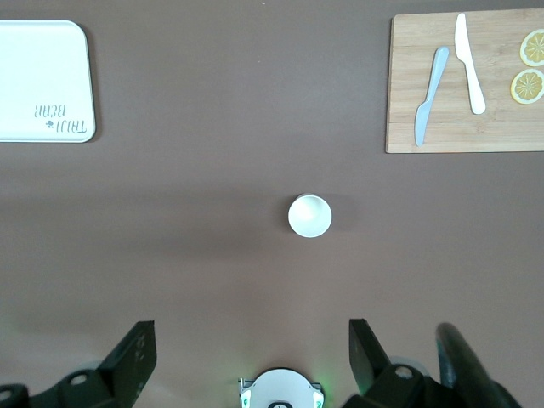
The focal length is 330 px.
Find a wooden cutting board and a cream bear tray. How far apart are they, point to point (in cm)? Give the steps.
Wooden cutting board: pixel (463, 81), depth ≈ 58.3 cm
Cream bear tray: pixel (34, 51), depth ≈ 62.2 cm
Difference in the image plane ≈ 79.9 cm
Depth difference = 62.2 - 58.3 = 3.9 cm
Distance = sqrt(difference in the image plane^2 + depth difference^2) = sqrt(79.9^2 + 3.9^2) = 80.0 cm
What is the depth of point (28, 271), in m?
0.726
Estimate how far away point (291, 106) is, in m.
0.620
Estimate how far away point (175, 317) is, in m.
0.730
